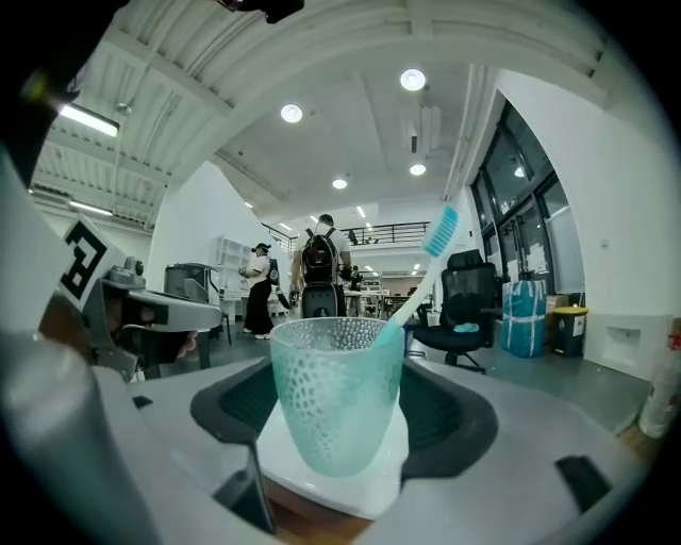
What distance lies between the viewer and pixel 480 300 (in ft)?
3.443

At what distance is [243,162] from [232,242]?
393.2cm

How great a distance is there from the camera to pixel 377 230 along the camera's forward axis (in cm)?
620.8

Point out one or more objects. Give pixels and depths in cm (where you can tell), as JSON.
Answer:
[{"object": "toothbrush", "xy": [441, 233]}, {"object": "teal dimpled tumbler", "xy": [335, 389], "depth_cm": 6.1}]

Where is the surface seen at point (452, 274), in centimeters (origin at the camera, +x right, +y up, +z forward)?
(105.6, 4.5, 133.8)

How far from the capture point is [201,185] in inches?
90.69

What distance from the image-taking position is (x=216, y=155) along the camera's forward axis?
12.985ft

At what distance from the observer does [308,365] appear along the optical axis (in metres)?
0.063

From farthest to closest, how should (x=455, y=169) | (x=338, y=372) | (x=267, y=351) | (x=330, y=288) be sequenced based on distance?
(x=455, y=169) > (x=267, y=351) > (x=330, y=288) > (x=338, y=372)

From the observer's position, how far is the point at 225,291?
265.6 cm

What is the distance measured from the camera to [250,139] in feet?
12.262

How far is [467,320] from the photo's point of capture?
1.093 m

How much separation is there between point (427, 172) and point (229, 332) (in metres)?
6.890

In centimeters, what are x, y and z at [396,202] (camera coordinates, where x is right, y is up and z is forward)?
(224.5, 306.6, 593.7)

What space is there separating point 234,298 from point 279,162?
4.966 m

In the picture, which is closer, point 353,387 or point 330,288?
point 353,387

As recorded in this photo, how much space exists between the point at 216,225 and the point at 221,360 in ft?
9.183

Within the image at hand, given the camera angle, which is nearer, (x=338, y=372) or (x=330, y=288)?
(x=338, y=372)
